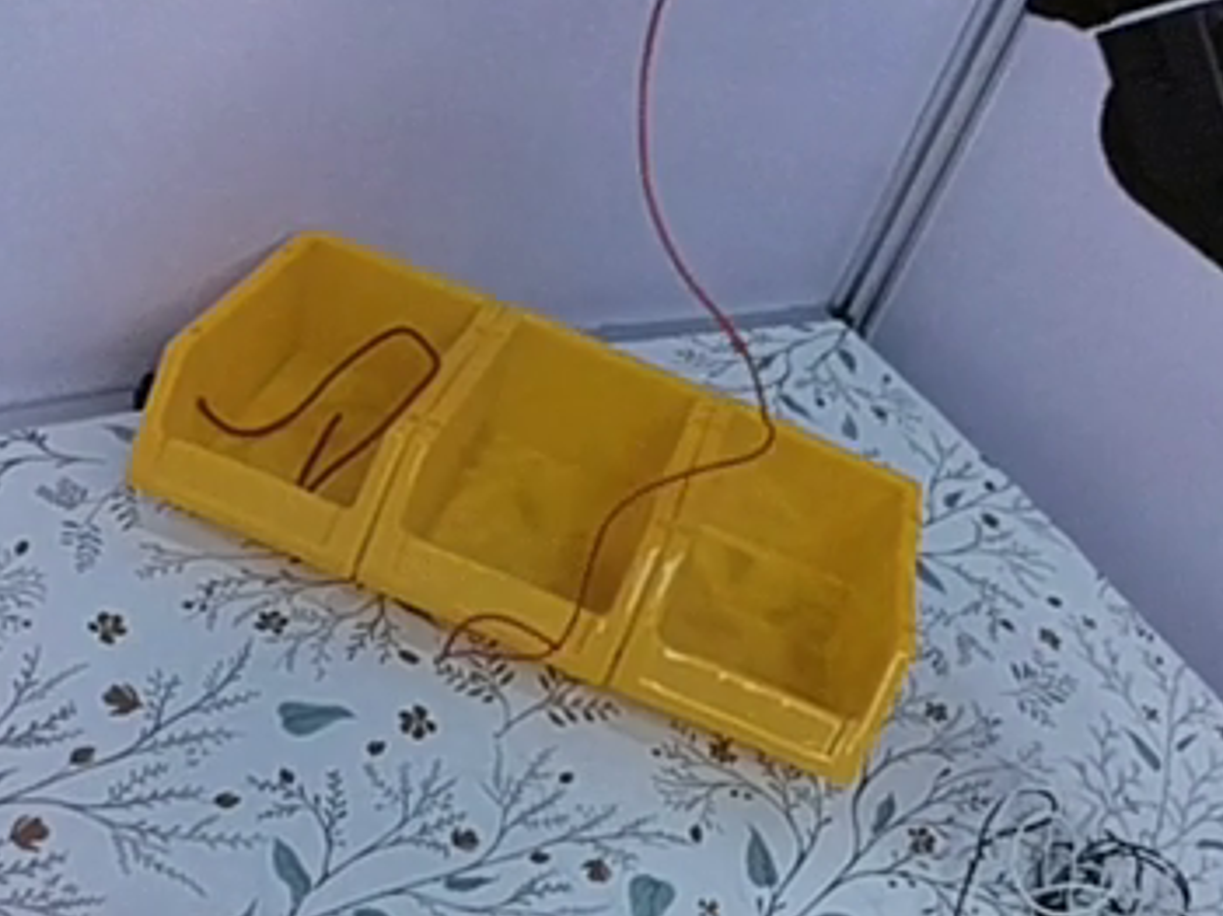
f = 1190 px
### What's the end-to-end length of the yellow two-compartment bin at pixel (749,596)?
14.3 inches

### Compute the depth of the yellow two-compartment bin at pixel (749,596) in camera coordinates.
24.9 inches

